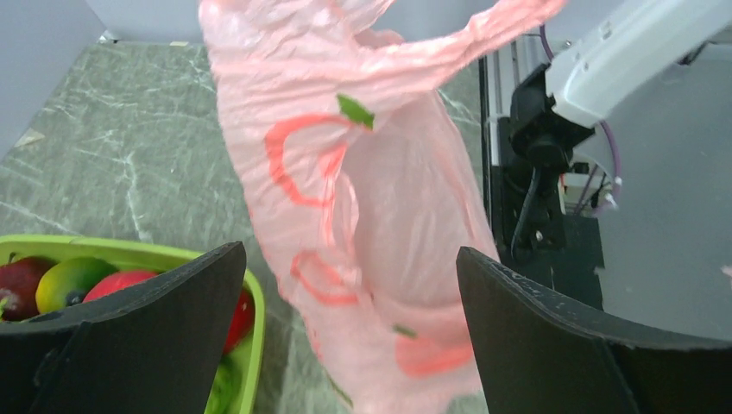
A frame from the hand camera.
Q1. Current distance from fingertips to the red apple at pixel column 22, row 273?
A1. 0.432 m

